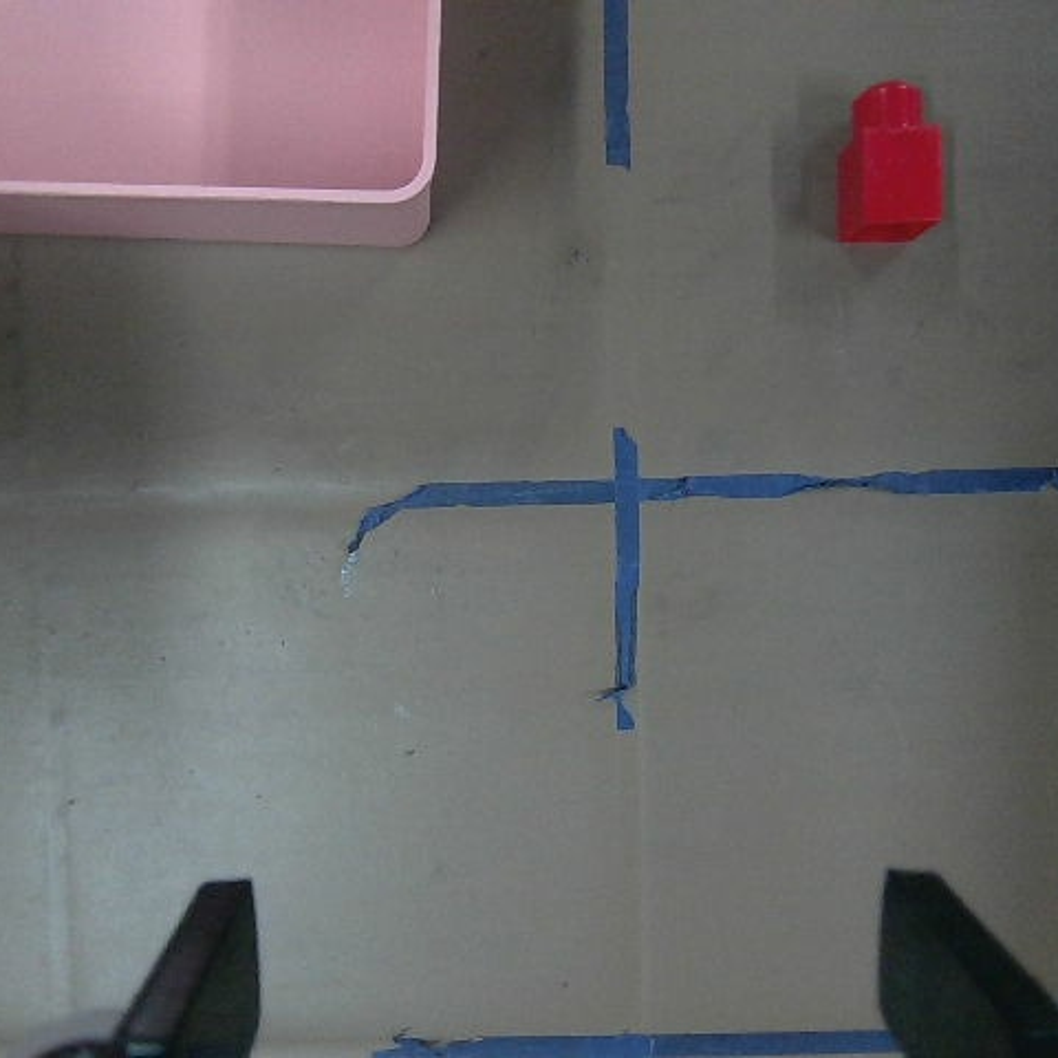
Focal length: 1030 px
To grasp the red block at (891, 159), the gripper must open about 37 mm.
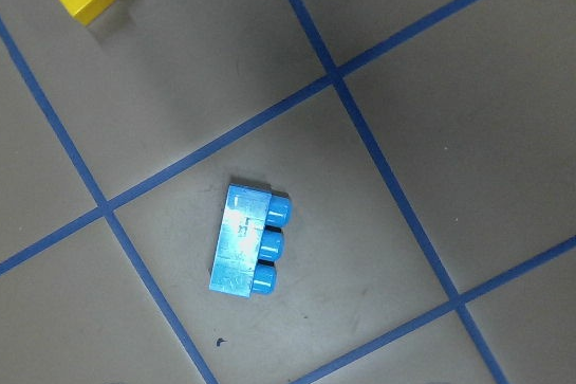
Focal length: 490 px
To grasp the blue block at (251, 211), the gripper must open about 57 mm.
